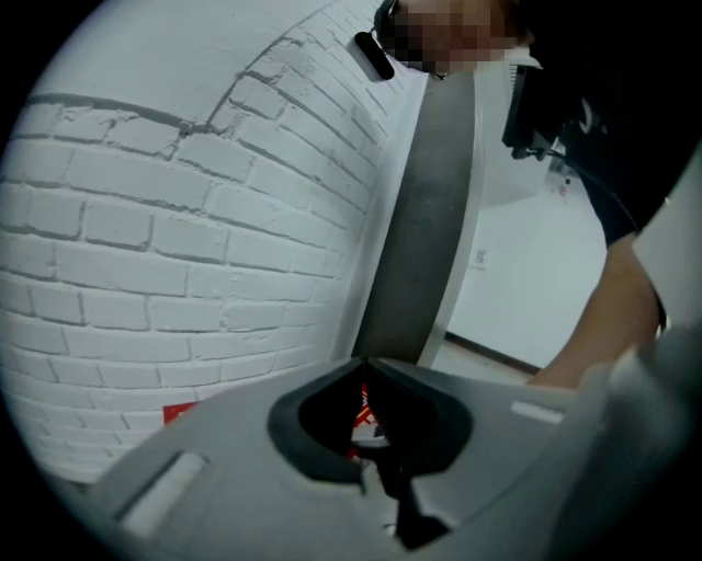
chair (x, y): not in the image
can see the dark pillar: yes
